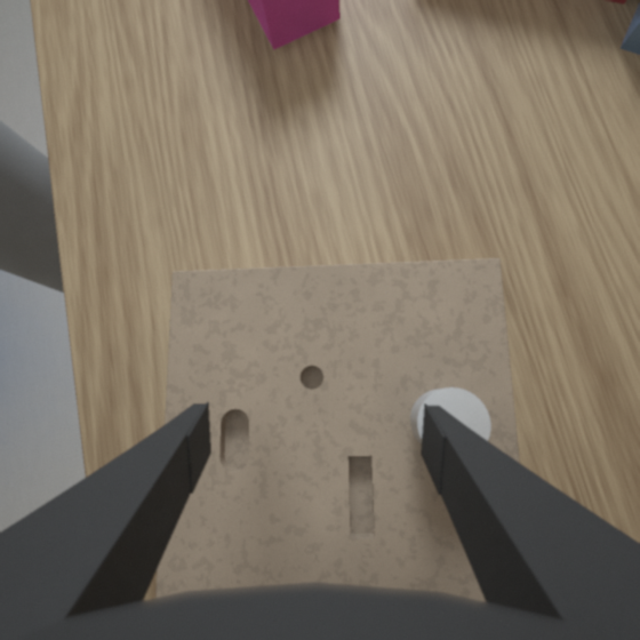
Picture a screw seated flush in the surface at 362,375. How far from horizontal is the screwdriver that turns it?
90°.

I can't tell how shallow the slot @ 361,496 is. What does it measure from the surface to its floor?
7 millimetres.

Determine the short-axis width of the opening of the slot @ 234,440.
12 millimetres.

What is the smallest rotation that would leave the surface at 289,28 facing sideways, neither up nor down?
0°.

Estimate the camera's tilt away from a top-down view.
12°.

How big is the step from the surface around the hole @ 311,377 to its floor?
6 millimetres.

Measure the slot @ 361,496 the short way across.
9 millimetres.

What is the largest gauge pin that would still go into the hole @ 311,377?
10 millimetres.

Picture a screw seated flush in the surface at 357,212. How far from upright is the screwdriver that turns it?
0°.

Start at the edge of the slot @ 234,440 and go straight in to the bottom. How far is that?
7 millimetres.

